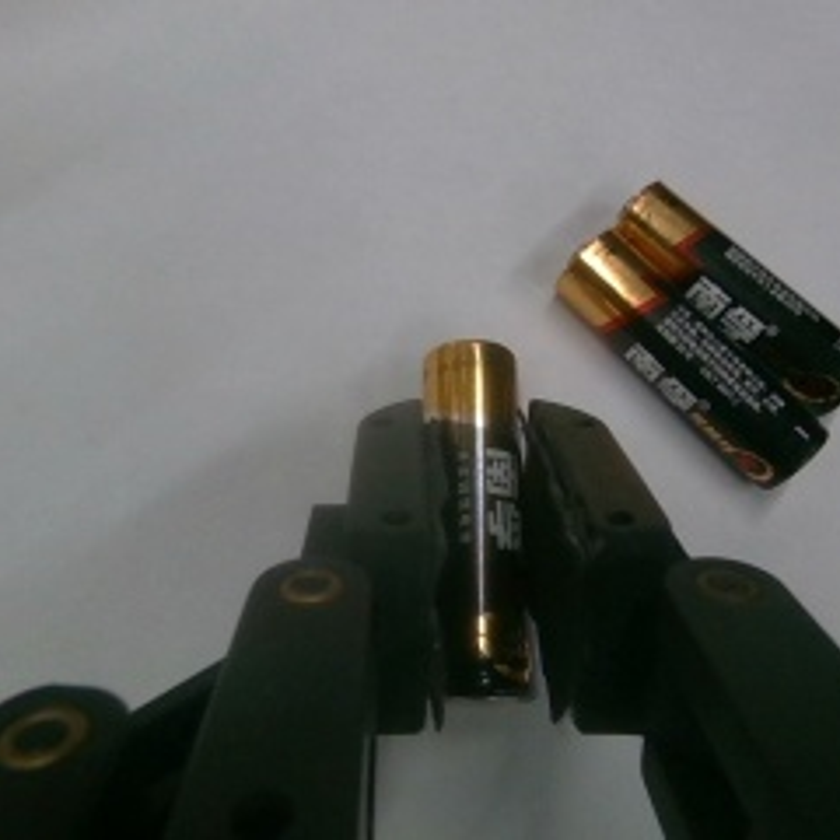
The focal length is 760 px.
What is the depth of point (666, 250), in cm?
13.3
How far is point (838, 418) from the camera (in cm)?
13.9
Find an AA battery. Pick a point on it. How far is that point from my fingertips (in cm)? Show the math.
Where the fingertips would meet: at (467, 471), depth: about 11.4 cm
AA battery: at (761, 428), depth: about 12.2 cm
Ahead = object depth - fingertip depth = 12.2 - 11.4 = 0.8 cm
Right of the fingertips: about 4.8 cm
Down from the fingertips: about -0.6 cm
Distance = sqrt(ahead^2 + right^2 + down^2) = sqrt(0.8^2 + 4.8^2 + (-0.6)^2) = 4.9 cm
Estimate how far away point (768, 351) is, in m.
0.131
